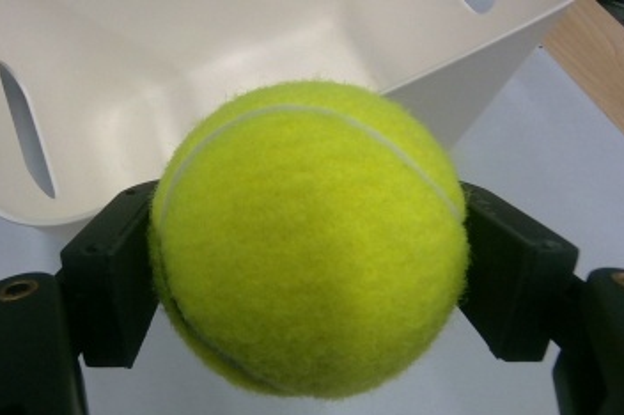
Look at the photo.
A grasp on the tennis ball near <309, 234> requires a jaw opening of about 6.7 cm.
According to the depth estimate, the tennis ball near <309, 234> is 6.8 cm from the camera.
